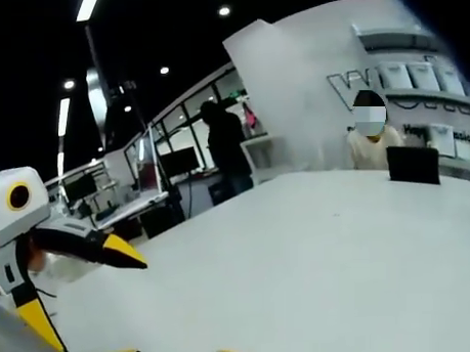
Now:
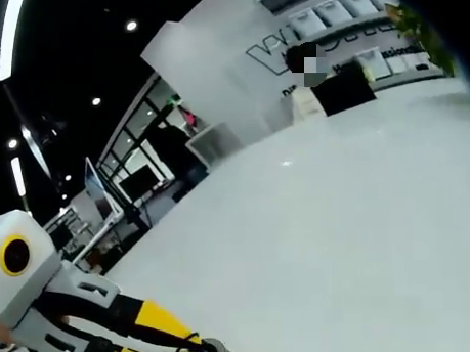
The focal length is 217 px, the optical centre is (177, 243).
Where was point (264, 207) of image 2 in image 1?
[321, 259]
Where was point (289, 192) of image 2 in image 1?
[346, 255]
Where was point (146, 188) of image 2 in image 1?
[184, 169]
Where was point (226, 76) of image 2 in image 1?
[300, 92]
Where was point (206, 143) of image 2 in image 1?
[258, 148]
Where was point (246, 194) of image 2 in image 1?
[301, 233]
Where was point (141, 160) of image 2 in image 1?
[188, 140]
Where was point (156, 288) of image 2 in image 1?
[195, 299]
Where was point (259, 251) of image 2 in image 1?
[312, 309]
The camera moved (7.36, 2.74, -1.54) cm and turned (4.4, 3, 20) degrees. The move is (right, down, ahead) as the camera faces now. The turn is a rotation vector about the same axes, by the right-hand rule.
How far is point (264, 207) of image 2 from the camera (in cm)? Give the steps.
In image 1: (321, 259)
Lens distortion: too large to triangulate
Estimated depth ≈ 30.8 cm
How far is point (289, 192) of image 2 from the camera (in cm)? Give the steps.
In image 1: (346, 255)
Lens distortion: too large to triangulate
Estimated depth ≈ 28.9 cm
